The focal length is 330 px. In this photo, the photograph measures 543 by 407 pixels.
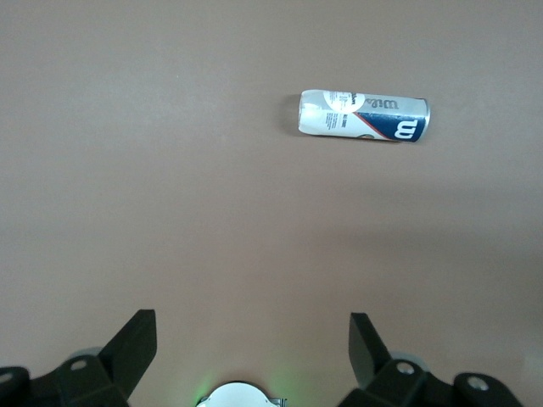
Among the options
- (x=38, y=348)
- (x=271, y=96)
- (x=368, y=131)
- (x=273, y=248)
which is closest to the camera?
(x=368, y=131)

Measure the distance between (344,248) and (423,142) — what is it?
0.254 meters

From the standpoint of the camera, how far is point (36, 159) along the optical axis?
2.062 ft

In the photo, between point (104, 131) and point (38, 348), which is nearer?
point (104, 131)

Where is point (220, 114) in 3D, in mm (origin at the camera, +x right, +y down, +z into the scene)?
(-100, -172, 611)

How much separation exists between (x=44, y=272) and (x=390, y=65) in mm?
796

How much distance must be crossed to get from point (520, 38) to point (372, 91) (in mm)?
272

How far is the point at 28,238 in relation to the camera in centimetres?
66.1

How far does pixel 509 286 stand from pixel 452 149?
31.5cm

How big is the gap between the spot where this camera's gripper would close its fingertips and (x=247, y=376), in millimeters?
642

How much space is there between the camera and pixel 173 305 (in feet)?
2.261

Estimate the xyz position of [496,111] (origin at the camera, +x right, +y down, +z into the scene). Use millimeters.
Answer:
(414, -178, 606)

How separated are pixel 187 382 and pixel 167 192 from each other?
42.9 cm

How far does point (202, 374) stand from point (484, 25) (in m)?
0.883

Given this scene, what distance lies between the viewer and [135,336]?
12.7cm

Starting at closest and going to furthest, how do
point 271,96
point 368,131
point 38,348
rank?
1. point 368,131
2. point 271,96
3. point 38,348

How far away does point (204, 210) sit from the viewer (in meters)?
0.648

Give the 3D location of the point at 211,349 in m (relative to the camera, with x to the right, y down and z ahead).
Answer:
(-0.135, 0.309, 0.710)

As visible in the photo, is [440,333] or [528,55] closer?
[528,55]

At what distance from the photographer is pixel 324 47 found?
0.587 meters

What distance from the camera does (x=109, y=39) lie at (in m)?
0.586

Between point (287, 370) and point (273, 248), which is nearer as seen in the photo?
point (273, 248)

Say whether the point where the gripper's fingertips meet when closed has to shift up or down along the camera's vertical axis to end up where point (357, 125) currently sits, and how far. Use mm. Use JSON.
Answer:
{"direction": "up", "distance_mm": 199}

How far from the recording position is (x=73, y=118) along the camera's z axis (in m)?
0.613

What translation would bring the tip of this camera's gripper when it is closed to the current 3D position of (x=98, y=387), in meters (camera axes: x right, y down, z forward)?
(-0.037, -0.013, -0.075)

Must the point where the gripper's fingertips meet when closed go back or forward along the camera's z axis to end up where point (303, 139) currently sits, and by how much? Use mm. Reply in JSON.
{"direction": "forward", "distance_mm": 455}

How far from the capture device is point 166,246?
2.174 ft
